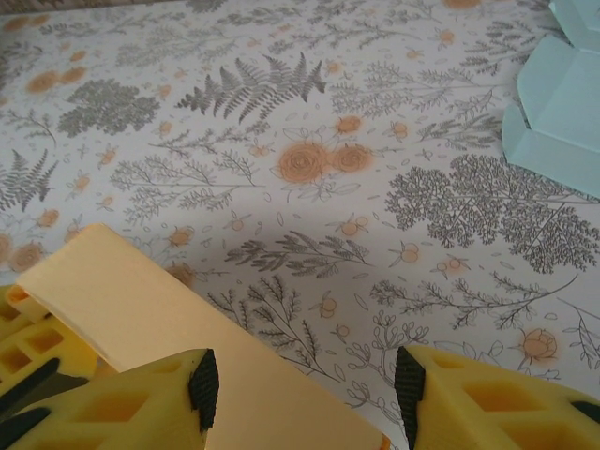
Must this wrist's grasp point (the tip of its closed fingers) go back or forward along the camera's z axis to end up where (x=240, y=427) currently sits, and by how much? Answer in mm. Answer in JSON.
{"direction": "forward", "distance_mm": 36}

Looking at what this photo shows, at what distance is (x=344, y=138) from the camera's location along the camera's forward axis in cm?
32.1

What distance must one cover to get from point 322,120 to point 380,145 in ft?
0.202

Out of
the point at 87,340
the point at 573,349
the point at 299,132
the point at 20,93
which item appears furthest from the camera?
the point at 20,93

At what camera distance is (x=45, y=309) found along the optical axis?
15.4 cm

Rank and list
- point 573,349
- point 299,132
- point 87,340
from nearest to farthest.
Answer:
point 87,340
point 573,349
point 299,132

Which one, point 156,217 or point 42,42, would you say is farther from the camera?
point 42,42

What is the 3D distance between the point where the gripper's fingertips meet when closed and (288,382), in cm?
5.4

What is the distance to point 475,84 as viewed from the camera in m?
0.328

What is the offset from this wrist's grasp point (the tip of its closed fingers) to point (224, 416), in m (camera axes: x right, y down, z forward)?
(-0.029, 0.033, 0.037)

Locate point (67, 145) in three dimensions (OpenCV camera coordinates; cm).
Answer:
(-24.5, -8.3, 37.9)

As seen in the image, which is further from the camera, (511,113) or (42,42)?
(42,42)

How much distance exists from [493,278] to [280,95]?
253 millimetres

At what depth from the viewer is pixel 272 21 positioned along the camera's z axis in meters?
0.429

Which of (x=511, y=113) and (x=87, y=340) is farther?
(x=511, y=113)

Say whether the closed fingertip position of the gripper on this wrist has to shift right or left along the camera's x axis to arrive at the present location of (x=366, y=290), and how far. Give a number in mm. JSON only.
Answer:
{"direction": "right", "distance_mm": 42}

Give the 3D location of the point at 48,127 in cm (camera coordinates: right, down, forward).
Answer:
(-28.1, -10.7, 40.0)

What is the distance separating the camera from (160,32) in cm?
45.8

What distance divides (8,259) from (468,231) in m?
0.381

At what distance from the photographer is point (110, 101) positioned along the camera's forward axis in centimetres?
40.4

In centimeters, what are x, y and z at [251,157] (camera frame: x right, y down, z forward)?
(-4.6, -6.1, 32.9)

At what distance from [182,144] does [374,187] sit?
0.189 meters

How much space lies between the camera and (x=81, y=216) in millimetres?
328

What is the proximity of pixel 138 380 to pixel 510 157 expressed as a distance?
29.6 cm

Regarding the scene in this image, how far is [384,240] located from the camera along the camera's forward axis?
0.878 ft

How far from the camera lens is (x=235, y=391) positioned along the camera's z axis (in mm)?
135

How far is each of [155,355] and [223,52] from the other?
37.4cm
